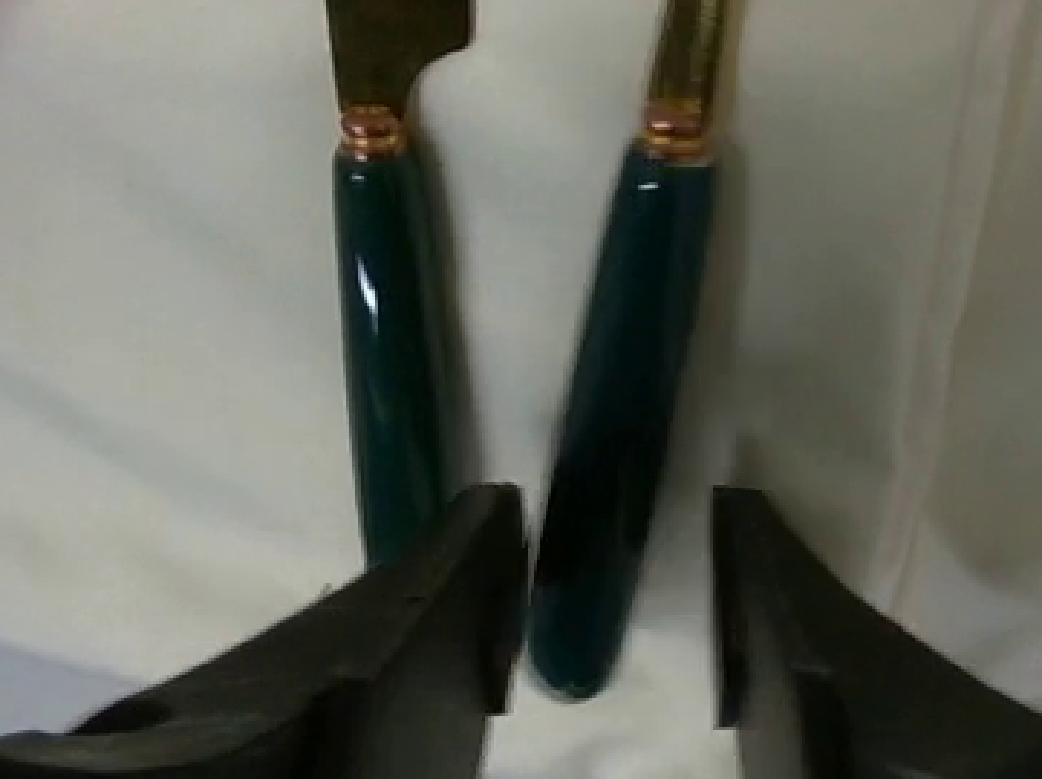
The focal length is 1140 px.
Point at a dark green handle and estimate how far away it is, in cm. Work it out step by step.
Position in the image: (648, 281)
Endpoints: (566, 414), (665, 435)
Span in pixels = √((665 − 566)² + (435 − 414)²) = 101 px
Physical span ≈ 1.2 cm
Distance = focal length × physical span ÷ span in pixels = 1140 × 1.2 ÷ 101 = 13.5 cm
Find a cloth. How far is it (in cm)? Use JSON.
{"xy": [27, 388], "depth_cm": 17.8}
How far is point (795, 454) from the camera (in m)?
0.142
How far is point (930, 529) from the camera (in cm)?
14.4
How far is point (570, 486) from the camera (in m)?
0.141
